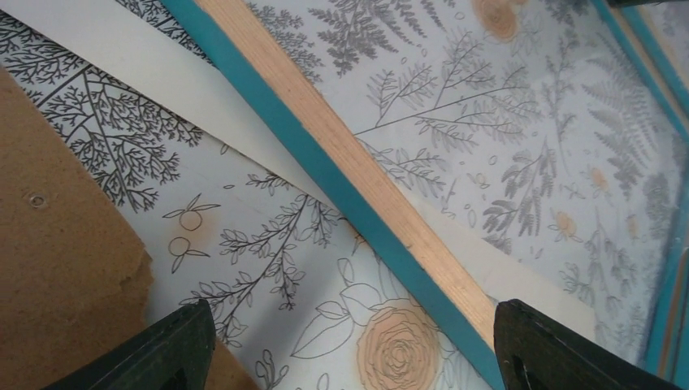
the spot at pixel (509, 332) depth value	8.5 centimeters.
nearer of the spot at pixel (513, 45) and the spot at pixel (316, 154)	The spot at pixel (316, 154).
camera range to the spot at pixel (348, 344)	12.9 centimeters.
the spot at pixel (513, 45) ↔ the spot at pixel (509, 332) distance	20.4 centimeters.
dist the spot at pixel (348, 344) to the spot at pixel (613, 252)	19.8 centimeters.
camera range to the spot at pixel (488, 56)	21.2 centimeters.
